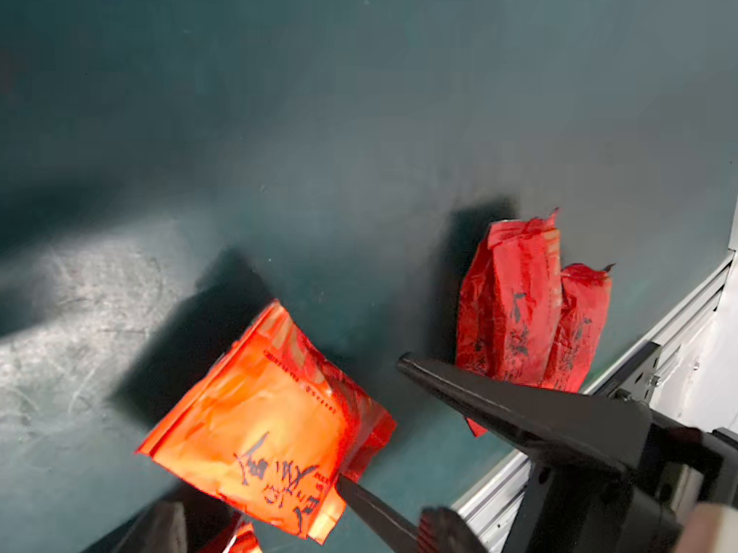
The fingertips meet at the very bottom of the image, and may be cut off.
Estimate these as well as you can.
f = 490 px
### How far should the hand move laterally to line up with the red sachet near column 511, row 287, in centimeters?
It's 9.2 centimeters right.

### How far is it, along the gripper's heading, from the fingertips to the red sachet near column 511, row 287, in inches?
About 4.9 inches along the axis.

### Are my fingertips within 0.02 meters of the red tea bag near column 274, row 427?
No.

